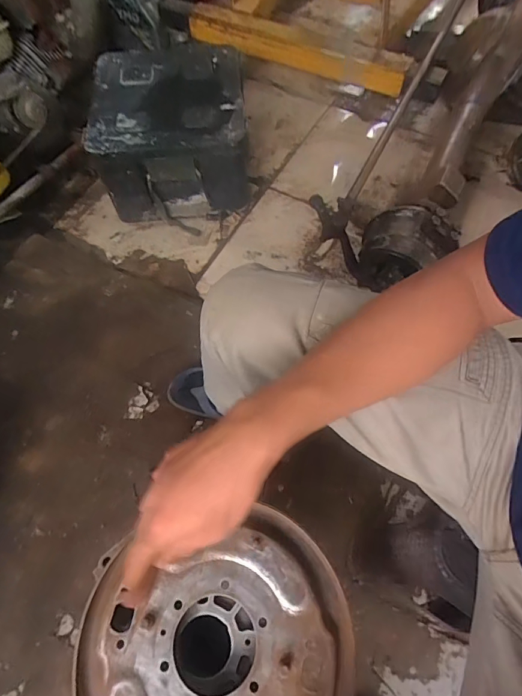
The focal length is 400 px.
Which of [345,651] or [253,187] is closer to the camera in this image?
[345,651]

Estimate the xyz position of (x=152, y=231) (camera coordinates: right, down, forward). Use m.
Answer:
(-0.286, -0.306, 1.047)

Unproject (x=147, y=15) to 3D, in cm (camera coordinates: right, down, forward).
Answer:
(-32.5, -95.5, 114.2)

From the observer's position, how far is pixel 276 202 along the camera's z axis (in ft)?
3.626

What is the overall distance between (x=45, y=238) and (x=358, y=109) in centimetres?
102.7

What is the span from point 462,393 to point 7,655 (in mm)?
835

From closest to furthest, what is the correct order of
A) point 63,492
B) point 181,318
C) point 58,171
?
point 63,492, point 181,318, point 58,171

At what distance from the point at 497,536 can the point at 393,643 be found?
1.399 ft

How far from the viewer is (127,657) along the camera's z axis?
0.436 metres

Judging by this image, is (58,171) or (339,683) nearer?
(339,683)

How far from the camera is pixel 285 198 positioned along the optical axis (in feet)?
3.609

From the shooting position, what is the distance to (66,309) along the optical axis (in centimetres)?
95.1

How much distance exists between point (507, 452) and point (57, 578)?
75.6 cm

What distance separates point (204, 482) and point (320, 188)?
40.62 inches

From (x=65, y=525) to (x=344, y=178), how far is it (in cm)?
107.3

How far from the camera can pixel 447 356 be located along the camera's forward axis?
1.071ft

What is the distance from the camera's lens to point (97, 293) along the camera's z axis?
3.144 feet

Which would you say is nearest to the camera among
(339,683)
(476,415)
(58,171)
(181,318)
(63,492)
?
(476,415)

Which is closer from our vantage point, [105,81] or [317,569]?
[317,569]

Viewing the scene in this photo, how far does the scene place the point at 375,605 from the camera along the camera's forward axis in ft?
2.241

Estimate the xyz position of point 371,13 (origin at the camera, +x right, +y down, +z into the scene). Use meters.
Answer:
(0.317, -0.958, 1.137)

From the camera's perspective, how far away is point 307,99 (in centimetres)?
123.5

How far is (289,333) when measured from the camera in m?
0.353
